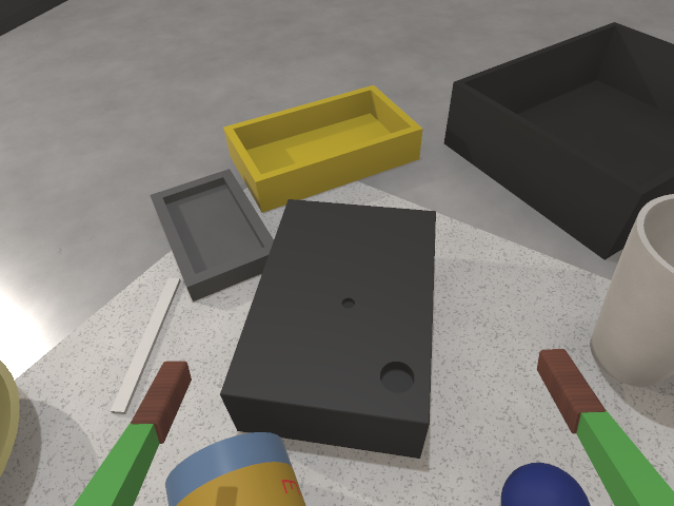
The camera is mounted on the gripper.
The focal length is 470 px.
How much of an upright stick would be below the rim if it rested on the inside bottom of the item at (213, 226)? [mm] 8
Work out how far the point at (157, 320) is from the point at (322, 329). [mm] 132
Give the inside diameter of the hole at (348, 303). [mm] 8
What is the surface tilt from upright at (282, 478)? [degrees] 35
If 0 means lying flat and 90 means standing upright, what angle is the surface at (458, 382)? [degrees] 0
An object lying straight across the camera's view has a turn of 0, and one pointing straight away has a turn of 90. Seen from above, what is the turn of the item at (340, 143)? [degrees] 26
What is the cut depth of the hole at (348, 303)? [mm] 3
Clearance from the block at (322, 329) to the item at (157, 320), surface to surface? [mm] 70
